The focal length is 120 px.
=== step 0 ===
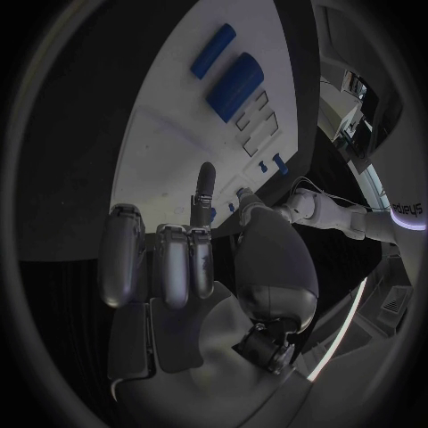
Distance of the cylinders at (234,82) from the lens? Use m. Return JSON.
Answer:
{"estimate_m": 0.087}
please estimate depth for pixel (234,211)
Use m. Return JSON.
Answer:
{"estimate_m": 0.428}
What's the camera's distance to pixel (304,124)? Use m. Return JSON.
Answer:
{"estimate_m": 0.216}
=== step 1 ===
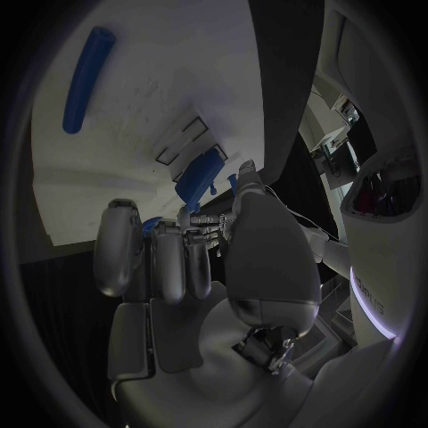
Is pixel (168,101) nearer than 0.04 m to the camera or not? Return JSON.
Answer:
{"estimate": false}
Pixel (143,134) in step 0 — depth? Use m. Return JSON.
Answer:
{"estimate_m": 0.102}
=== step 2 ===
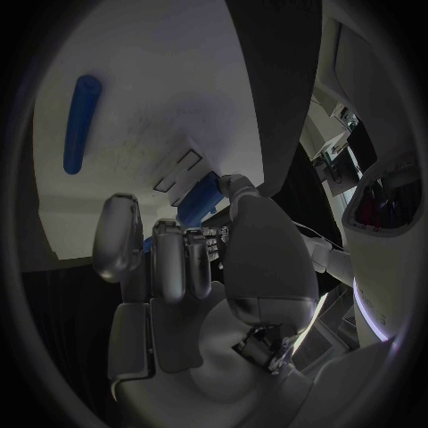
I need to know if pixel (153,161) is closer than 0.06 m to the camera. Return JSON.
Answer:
{"estimate": false}
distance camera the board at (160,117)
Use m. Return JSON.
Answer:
{"estimate_m": 0.069}
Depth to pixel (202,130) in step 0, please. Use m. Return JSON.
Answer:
{"estimate_m": 0.144}
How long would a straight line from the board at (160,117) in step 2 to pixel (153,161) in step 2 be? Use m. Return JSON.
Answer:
{"estimate_m": 0.039}
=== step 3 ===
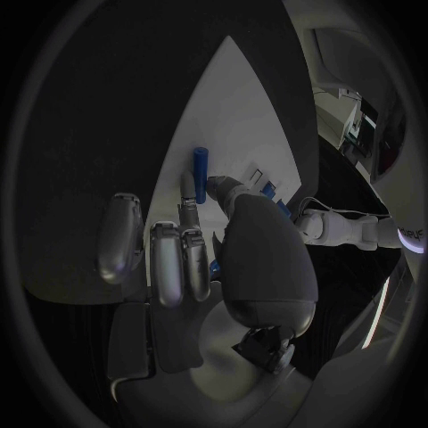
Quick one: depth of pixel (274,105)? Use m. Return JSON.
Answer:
{"estimate_m": 0.119}
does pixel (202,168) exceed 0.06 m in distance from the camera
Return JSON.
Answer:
{"estimate": true}
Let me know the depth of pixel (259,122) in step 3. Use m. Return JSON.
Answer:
{"estimate_m": 0.129}
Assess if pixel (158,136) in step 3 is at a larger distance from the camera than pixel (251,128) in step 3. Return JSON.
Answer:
{"estimate": false}
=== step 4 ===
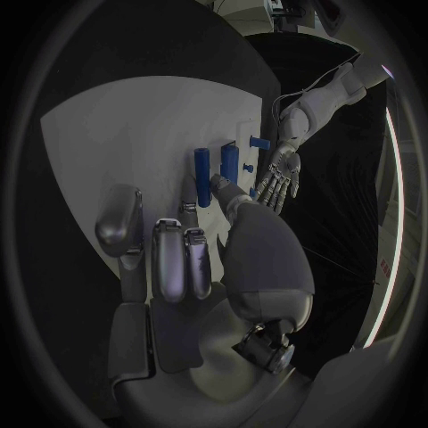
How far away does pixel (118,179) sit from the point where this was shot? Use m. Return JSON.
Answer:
{"estimate_m": 0.077}
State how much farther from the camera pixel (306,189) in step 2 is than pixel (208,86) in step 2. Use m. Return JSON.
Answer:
{"estimate_m": 1.006}
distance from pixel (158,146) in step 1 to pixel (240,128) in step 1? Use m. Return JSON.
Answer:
{"estimate_m": 0.100}
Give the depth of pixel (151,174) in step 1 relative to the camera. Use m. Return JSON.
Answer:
{"estimate_m": 0.139}
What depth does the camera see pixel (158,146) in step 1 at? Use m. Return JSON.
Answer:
{"estimate_m": 0.102}
